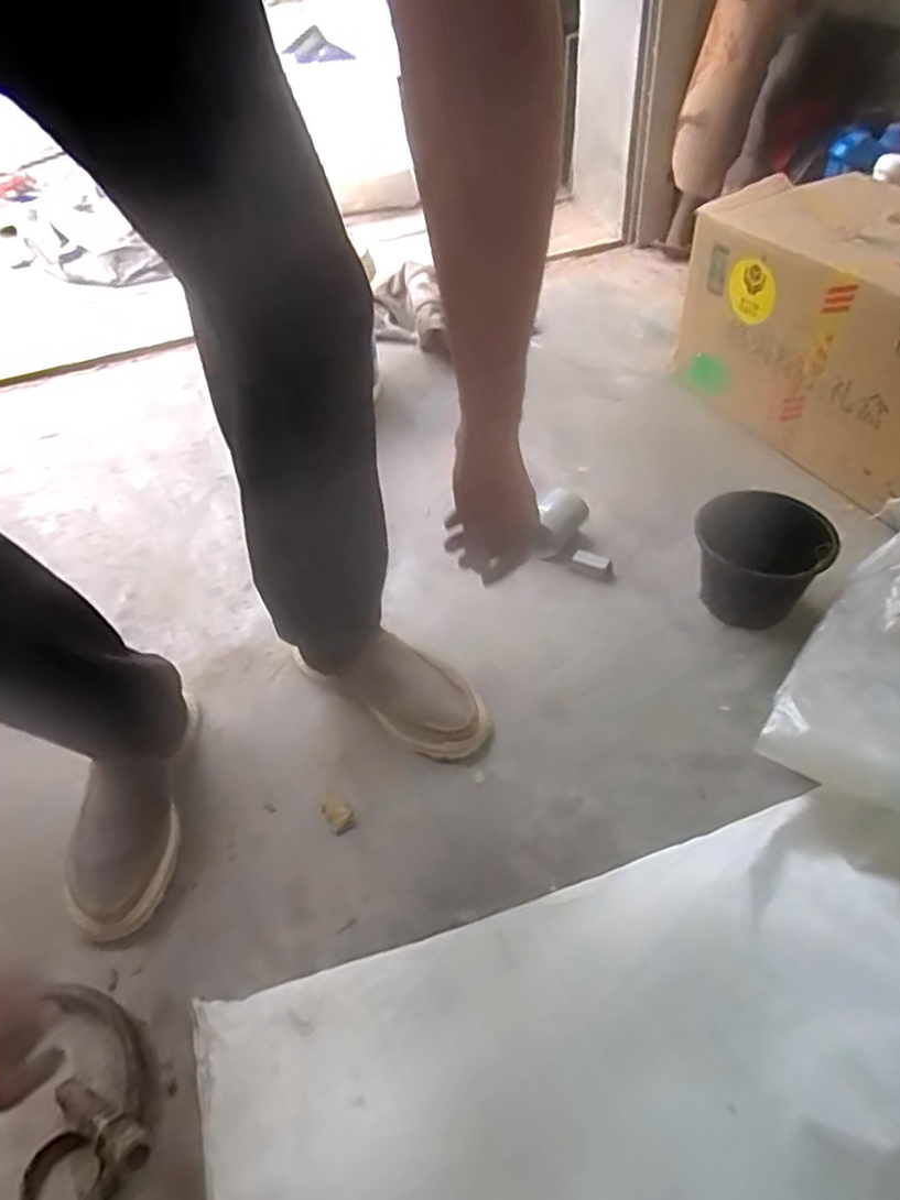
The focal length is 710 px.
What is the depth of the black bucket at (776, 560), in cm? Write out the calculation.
Edge pixels: (696, 541), (841, 541)
Actual span ≈ 18.8 cm
Span in pixels = 841 - 696 = 145 px
Depth = focal length · actual span / span in pixels = 710 · 18.8 / 145 = 92.1 cm
